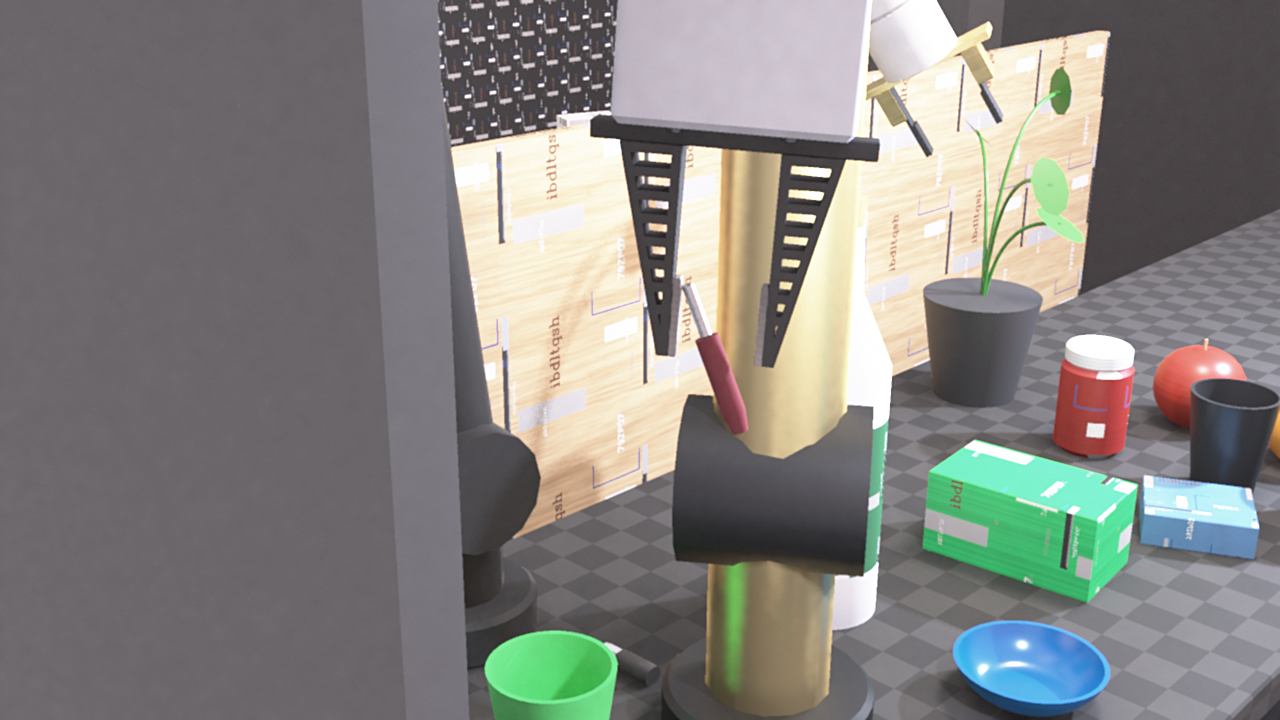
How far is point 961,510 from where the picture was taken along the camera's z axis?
3.525 ft

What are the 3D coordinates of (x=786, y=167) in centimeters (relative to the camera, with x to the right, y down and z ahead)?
(4.3, -5.7, 41.8)

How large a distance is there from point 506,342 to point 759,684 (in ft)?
2.38

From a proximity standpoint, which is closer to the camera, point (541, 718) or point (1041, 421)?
point (541, 718)

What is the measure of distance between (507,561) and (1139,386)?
0.75m

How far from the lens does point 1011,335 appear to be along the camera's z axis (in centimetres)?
134.6

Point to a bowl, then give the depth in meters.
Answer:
(1030, 667), 0.941 meters

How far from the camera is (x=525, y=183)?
145.5 centimetres

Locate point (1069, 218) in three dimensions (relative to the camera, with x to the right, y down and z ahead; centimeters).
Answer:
(70.7, -23.3, 232.7)

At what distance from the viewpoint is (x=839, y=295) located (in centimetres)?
76.4

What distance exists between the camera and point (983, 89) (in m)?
1.13

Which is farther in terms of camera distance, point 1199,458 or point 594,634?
point 1199,458

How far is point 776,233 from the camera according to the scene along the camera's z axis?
42.6cm

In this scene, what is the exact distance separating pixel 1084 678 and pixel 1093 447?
38.5 centimetres

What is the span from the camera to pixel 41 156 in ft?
1.43

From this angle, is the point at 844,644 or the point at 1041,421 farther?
the point at 1041,421

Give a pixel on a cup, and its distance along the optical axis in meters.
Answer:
(1230,430), 1.159 meters

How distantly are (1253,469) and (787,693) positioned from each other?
557 mm

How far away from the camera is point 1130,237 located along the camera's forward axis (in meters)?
4.78
